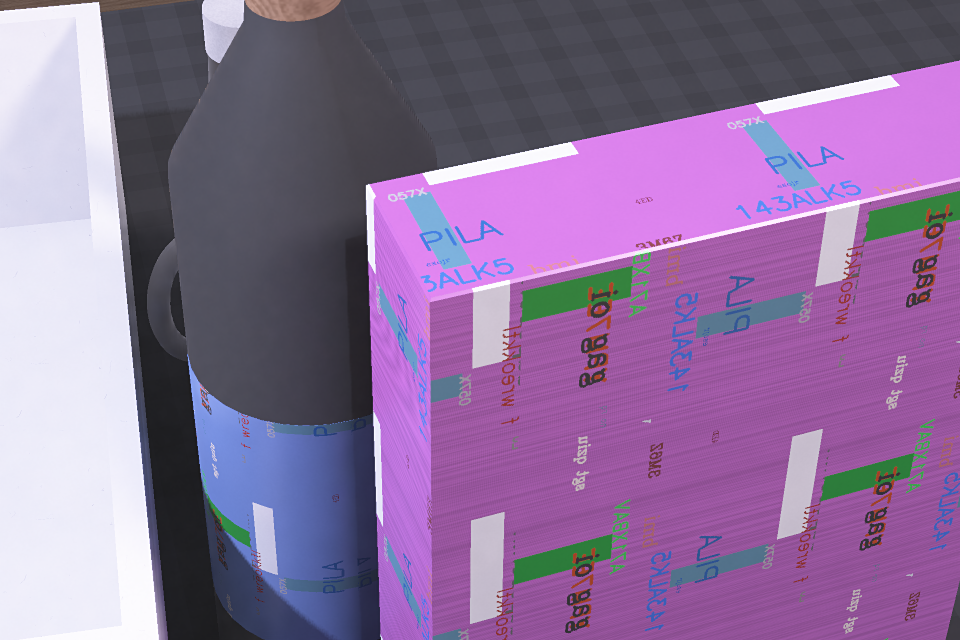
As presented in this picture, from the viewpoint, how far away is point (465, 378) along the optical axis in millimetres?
570

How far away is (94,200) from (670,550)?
309 mm

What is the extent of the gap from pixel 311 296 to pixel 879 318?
0.178 meters

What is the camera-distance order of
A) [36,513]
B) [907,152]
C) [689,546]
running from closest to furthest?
[907,152]
[689,546]
[36,513]

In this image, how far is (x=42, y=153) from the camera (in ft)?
3.223

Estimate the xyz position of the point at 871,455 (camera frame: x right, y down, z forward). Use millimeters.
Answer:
(128, 44, 658)

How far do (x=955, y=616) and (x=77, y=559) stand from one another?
1.185ft

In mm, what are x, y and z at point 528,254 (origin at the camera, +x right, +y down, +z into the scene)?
(14, -18, 563)

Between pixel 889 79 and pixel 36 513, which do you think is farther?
pixel 36 513

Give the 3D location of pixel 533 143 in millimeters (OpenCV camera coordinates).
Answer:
(28, -94, 1071)

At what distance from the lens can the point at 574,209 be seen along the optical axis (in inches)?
22.78

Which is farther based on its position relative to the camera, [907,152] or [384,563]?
[384,563]

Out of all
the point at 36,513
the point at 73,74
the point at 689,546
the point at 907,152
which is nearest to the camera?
the point at 907,152

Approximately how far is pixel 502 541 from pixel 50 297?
413mm

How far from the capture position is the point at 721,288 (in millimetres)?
585

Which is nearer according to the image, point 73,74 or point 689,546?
point 689,546

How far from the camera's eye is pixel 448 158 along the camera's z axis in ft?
3.477

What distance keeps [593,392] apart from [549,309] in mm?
39

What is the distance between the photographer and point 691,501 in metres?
0.640

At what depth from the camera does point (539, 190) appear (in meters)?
0.585

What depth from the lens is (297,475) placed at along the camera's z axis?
69.3cm

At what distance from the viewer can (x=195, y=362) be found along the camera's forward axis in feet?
2.264

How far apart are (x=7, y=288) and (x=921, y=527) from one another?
47.7 centimetres
